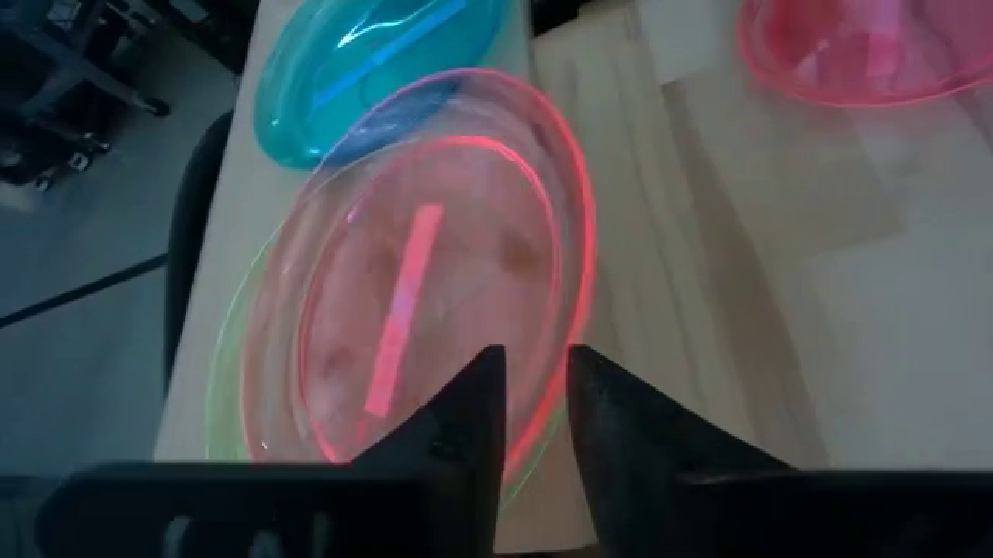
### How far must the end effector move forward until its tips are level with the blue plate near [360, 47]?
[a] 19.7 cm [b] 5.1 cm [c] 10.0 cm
a

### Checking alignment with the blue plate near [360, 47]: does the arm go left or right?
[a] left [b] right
a

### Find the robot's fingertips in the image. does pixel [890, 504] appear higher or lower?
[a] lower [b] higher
a

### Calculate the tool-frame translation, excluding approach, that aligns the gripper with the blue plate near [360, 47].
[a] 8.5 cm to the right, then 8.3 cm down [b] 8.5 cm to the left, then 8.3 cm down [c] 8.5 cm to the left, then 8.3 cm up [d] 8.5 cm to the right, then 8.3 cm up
c

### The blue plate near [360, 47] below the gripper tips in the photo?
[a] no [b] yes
a

